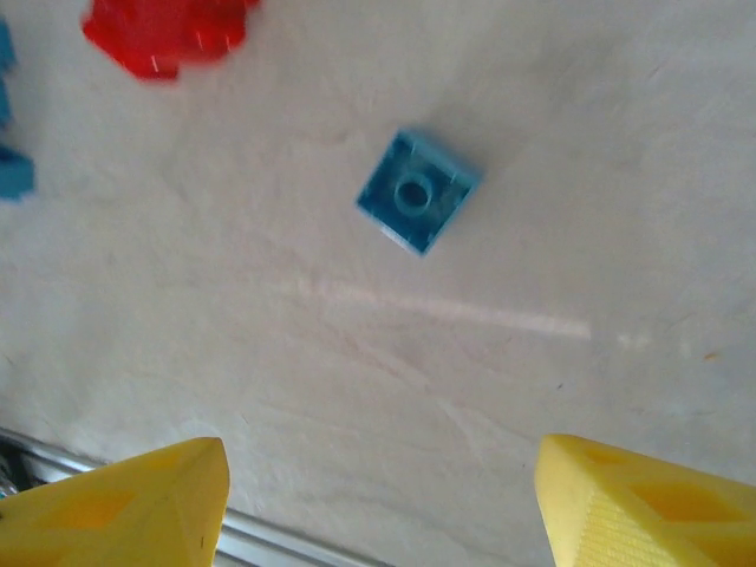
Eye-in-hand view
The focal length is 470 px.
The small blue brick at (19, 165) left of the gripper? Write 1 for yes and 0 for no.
1
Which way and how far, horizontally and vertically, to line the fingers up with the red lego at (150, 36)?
7.9 cm to the left, then 8.0 cm up
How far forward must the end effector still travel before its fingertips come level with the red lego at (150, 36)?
11.3 cm
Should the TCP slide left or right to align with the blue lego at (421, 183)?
right
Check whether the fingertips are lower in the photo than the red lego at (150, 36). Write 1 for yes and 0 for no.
1
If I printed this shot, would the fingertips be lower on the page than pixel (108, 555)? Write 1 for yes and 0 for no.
0
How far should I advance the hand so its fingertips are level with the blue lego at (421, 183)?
8.8 cm
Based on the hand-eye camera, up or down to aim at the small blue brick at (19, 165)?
up
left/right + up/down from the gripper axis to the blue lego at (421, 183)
1.4 cm to the right, then 3.4 cm up
